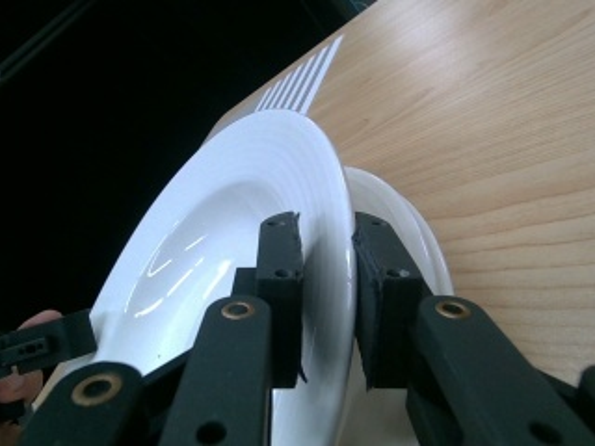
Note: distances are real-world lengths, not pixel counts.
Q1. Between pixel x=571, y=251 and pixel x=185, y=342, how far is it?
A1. 17.1 cm.

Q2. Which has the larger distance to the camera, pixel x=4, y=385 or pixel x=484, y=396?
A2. Pixel x=4, y=385.

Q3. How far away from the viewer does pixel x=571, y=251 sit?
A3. 13.2 cm.

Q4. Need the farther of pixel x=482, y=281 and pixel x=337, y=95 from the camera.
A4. Pixel x=337, y=95.

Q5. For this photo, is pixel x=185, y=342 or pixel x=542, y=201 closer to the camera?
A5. Pixel x=542, y=201.

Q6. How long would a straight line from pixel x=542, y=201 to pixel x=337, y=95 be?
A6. 24.7 cm.

